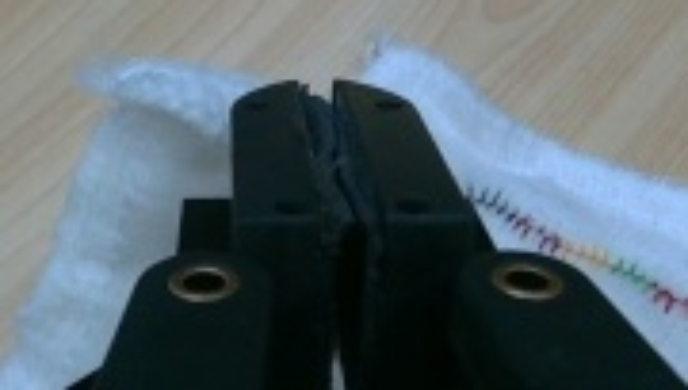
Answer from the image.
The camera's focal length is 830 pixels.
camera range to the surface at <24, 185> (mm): 197
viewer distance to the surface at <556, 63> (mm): 208
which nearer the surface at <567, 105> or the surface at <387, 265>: surface at <387, 265>
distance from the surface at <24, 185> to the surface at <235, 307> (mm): 145
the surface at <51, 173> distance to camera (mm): 198
